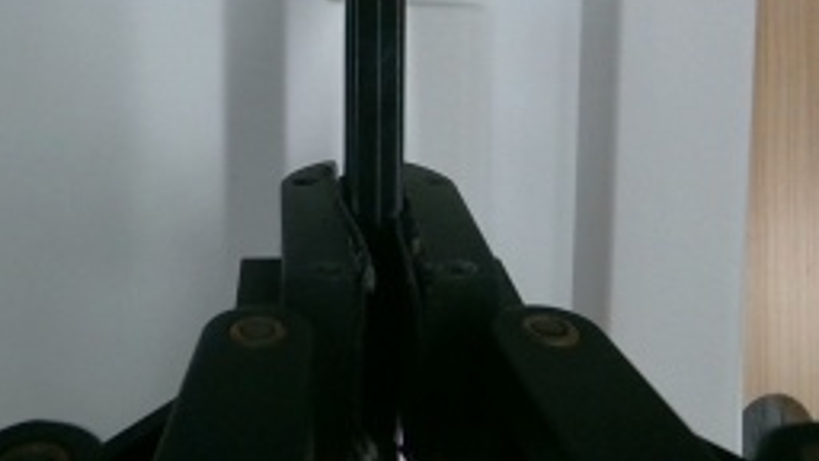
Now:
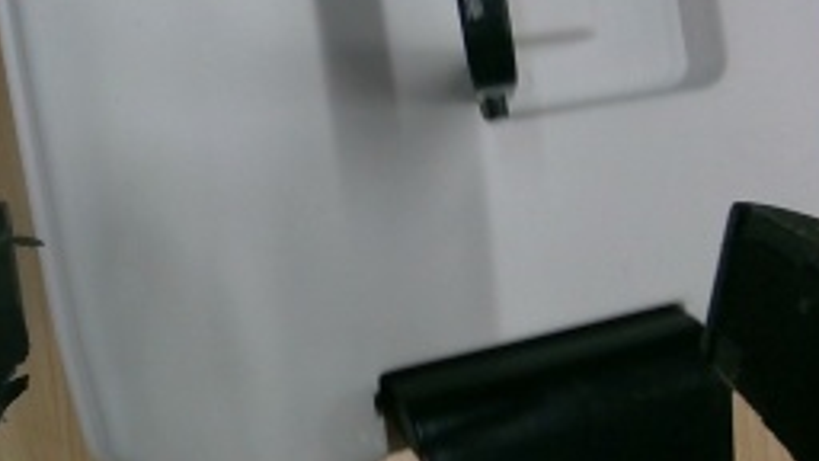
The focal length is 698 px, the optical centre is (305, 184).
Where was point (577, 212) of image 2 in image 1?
hidden
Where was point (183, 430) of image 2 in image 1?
out of view
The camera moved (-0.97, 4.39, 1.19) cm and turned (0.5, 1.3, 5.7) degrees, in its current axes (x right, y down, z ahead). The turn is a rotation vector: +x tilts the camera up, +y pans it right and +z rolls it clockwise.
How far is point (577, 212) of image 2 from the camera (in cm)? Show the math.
In image 1: hidden, so can't triangulate
Depth ≈ 14.2 cm
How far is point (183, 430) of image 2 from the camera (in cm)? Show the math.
In image 1: out of view, so can't triangulate
Depth ≈ 12.7 cm
